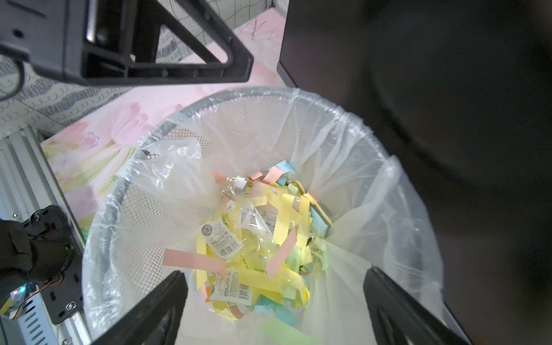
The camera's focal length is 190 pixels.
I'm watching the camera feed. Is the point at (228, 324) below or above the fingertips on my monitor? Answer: The point at (228, 324) appears below the fingertips in the image.
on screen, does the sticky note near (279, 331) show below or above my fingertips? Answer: The sticky note near (279, 331) appears below the fingertips in the shot.
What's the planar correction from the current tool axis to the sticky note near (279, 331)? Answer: Move 4 mm right and 120 mm down.
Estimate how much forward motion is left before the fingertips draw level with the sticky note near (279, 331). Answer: Estimated 36 mm.
